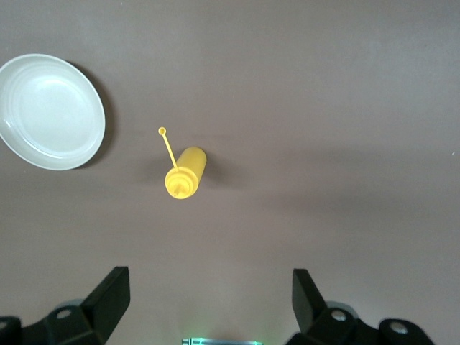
measured fingertip distance to the yellow squeeze bottle: 23.3 centimetres
